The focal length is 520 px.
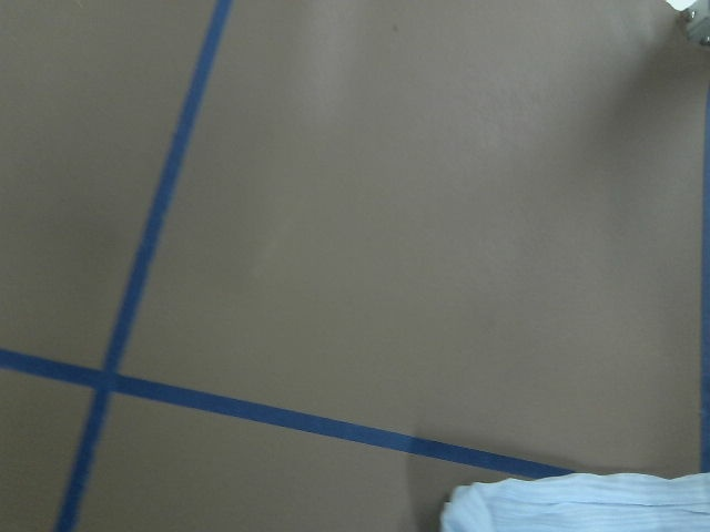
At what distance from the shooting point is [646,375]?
0.364 metres

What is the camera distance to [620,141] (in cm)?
40.1

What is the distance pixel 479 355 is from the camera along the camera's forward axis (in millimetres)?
340

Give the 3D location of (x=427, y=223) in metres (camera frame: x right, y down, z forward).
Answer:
(0.049, -0.031, 0.351)

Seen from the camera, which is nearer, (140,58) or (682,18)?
(140,58)

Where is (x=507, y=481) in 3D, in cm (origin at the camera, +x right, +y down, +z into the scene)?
(9.5, 13.4, 32.4)

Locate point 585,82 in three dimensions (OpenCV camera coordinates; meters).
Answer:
(0.182, -0.148, 0.407)

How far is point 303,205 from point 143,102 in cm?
11.9

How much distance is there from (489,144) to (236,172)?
7.17 inches

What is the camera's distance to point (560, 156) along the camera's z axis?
0.387 metres

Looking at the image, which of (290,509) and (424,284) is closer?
(290,509)

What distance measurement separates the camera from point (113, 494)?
0.276 m

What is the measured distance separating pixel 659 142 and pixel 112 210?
1.332 ft

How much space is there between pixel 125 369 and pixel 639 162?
0.393 m

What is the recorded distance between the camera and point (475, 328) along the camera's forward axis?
13.52 inches

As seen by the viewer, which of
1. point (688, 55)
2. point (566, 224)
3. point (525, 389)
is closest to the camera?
point (525, 389)

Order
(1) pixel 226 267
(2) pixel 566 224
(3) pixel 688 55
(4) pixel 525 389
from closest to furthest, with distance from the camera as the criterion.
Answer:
1. (1) pixel 226 267
2. (4) pixel 525 389
3. (2) pixel 566 224
4. (3) pixel 688 55

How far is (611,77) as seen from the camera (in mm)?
415

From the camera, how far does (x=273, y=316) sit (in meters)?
0.315

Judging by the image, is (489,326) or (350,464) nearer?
(350,464)

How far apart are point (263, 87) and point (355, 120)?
65 mm

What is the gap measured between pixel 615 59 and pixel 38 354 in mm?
464

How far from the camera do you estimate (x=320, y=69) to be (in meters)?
0.358
